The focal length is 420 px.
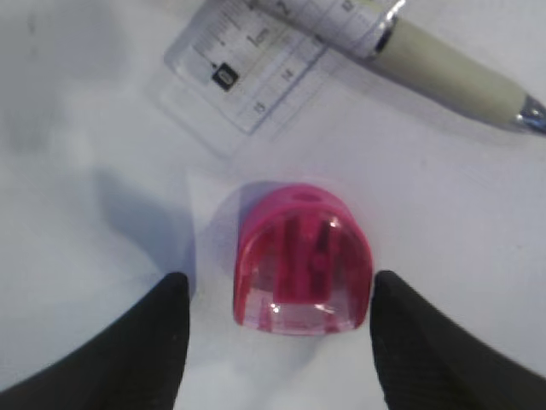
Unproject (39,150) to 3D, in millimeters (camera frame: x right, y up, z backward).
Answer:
(-62, 11, -112)

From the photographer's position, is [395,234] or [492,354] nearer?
[492,354]

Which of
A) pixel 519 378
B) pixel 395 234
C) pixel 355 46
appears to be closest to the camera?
pixel 519 378

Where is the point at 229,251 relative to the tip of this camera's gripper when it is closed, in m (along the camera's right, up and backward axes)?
(-0.015, 0.014, -0.002)

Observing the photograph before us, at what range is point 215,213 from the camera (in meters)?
0.12

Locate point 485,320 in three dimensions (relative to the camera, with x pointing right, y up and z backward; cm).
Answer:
(6.6, -4.0, -13.2)

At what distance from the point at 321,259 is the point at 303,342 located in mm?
40

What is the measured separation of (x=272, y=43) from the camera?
0.10 m

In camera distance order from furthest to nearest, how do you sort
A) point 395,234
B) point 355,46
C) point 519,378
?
1. point 395,234
2. point 355,46
3. point 519,378

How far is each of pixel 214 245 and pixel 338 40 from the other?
6.5 cm

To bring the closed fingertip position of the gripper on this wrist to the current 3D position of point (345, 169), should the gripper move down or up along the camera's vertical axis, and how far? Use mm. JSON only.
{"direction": "up", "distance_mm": 38}

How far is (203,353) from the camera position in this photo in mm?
133

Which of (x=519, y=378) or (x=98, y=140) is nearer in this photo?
(x=519, y=378)

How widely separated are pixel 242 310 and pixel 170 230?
3.1cm

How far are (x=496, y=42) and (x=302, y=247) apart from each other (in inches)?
2.78

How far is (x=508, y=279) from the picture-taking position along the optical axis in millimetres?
127

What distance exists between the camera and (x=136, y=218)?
0.390 ft

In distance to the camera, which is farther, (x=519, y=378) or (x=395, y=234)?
(x=395, y=234)

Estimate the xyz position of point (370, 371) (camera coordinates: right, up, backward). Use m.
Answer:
(0.031, -0.058, -0.137)

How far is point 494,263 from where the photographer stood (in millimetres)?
126

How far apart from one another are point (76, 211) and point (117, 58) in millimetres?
44

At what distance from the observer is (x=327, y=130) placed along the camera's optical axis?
11.2 cm

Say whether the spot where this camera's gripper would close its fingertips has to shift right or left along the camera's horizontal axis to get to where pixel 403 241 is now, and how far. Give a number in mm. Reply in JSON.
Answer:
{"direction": "right", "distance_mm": 35}

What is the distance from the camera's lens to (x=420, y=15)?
4.04 inches

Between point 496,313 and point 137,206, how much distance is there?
113 millimetres

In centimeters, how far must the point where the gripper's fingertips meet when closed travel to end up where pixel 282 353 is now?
2.4

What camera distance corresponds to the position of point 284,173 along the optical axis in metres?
0.12
